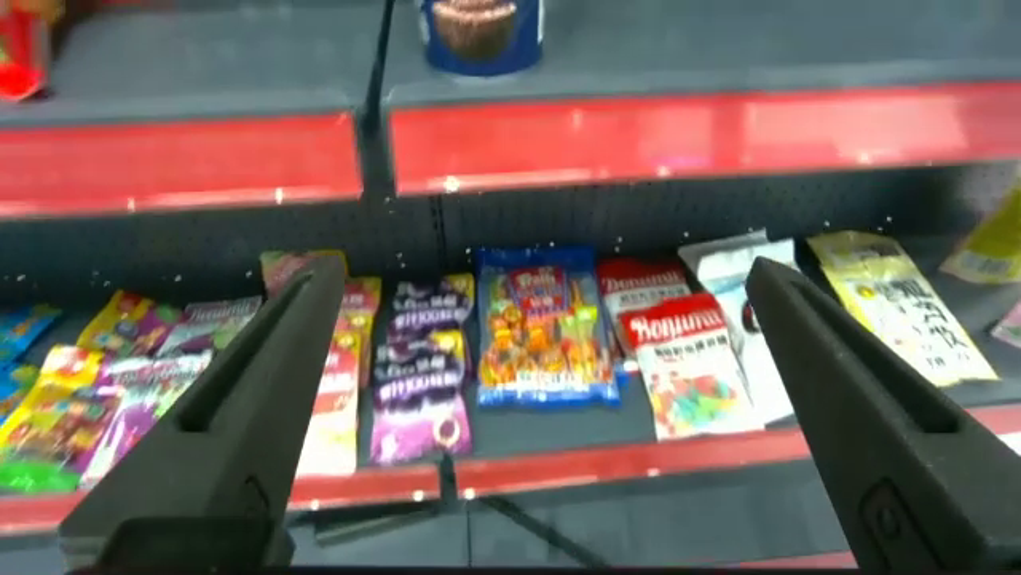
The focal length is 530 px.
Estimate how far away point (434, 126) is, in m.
0.259
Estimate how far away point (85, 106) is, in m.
0.256
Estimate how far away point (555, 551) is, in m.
0.854
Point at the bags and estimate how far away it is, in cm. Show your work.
Pixel: (543, 344)
Endpoints: (479, 327), (608, 327)
Size in pixels = 608 - 479 = 129 px
Physical size ≈ 15.6 cm
Distance = focal length · physical size / size in pixels = 530 · 15.6 / 129 = 64.1 cm
